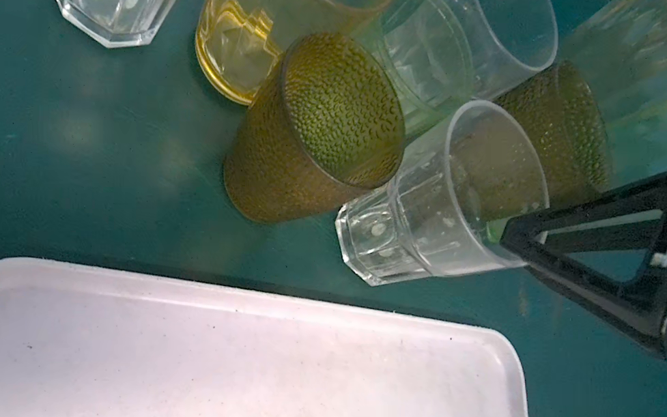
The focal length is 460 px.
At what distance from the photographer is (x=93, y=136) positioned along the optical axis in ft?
0.73

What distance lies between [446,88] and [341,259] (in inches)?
4.39

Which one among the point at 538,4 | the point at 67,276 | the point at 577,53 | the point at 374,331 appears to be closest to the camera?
the point at 67,276

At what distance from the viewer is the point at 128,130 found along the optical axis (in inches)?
9.35

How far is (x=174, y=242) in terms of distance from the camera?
0.768ft

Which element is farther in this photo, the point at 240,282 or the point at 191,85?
the point at 191,85

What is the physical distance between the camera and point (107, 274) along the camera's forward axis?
19.7cm

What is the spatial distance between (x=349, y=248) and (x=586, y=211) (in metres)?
0.12

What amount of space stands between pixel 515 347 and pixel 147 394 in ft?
0.99

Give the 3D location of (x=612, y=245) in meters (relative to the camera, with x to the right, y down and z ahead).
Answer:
(0.122, 0.019, 0.250)

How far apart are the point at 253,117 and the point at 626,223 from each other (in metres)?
0.17

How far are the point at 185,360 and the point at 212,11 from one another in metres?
0.17

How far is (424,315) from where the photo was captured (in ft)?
1.12

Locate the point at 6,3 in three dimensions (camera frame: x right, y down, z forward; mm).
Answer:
(-161, -96, 216)

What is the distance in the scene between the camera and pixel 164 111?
256mm

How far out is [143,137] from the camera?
242 mm

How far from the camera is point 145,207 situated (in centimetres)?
23.0

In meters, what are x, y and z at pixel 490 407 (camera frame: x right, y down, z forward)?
(0.111, 0.137, 0.355)

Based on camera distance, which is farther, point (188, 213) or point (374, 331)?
point (374, 331)

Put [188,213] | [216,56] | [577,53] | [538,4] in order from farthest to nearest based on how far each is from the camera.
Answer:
1. [577,53]
2. [538,4]
3. [216,56]
4. [188,213]

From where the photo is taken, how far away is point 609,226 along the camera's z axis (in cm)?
25.4

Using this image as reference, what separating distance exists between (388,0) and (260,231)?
4.82 inches

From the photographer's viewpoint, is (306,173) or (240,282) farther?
(240,282)
